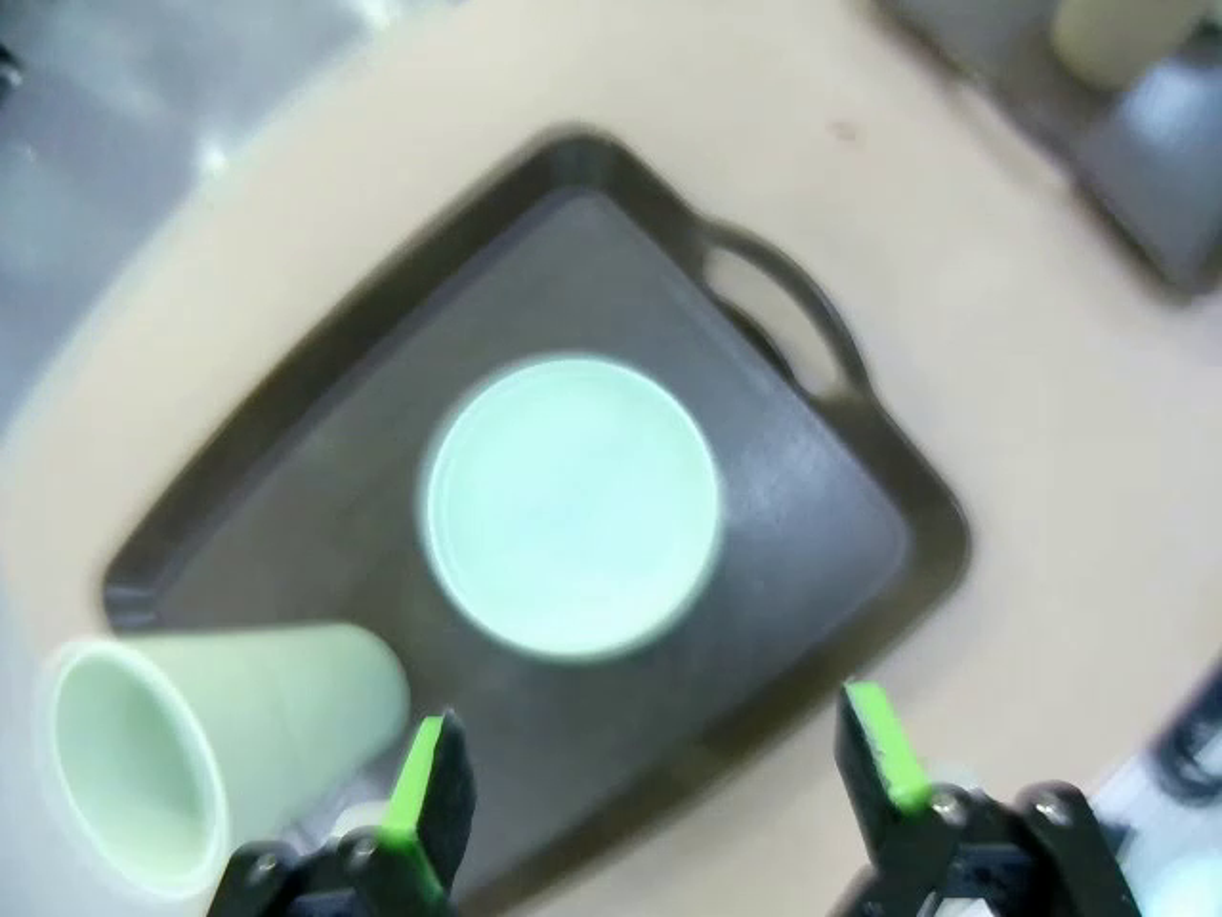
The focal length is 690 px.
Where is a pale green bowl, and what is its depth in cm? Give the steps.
Pixel: (569, 507)
Endpoints: (461, 608), (685, 409)
Size in pixels = sqrt((685 - 461)^2 + (608 - 409)^2) = 300 px
Actual size: about 11.4 cm
Distance from the camera = focal length * actual size / size in pixels = 690 * 11.4 / 300 = 26.2 cm
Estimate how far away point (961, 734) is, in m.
0.284
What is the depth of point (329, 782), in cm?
23.3
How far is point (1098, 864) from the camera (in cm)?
6.5
